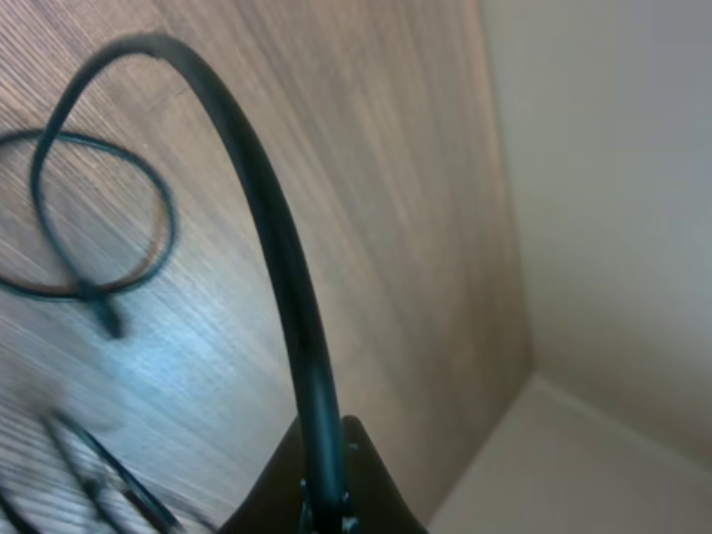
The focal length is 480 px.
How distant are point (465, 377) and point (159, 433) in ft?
1.706

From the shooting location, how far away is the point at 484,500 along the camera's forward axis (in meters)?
0.925

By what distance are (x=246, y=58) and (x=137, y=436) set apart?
0.294 metres

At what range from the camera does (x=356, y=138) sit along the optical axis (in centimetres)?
41.8

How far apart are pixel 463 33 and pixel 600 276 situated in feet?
1.252

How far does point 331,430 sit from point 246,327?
1.140 ft

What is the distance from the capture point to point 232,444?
1.465 feet

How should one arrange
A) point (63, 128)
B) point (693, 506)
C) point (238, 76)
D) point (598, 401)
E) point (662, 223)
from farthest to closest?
1. point (598, 401)
2. point (693, 506)
3. point (662, 223)
4. point (238, 76)
5. point (63, 128)

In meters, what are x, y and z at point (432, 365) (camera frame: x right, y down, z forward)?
(0.106, 0.138, 0.681)

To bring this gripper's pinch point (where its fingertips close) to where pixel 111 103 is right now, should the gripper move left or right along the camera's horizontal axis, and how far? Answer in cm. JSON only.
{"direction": "left", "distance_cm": 13.5}

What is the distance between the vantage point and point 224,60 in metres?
0.308

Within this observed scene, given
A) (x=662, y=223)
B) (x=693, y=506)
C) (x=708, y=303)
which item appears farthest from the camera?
(x=693, y=506)

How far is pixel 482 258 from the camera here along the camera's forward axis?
2.203ft

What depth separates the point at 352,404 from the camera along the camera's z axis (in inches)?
22.39

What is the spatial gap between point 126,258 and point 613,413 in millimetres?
944

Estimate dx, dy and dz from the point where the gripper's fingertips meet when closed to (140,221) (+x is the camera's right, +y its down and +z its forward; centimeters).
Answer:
(-13.5, -6.4, 21.2)

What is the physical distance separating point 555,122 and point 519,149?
6.6cm

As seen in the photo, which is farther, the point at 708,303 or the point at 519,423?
the point at 519,423

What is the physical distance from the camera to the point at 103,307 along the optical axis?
1.014 feet

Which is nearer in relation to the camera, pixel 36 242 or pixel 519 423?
pixel 36 242

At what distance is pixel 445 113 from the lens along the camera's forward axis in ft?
1.620

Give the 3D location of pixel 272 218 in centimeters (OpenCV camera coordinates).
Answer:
(-1.4, -0.8, 7.7)

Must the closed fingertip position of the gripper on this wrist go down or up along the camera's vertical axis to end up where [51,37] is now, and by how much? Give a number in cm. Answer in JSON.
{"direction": "up", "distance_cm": 15.2}

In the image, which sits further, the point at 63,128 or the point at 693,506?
the point at 693,506

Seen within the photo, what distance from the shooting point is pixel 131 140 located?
28.4cm

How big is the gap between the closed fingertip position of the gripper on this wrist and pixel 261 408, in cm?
38.8

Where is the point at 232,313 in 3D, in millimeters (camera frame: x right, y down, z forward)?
(-102, 38, 391)
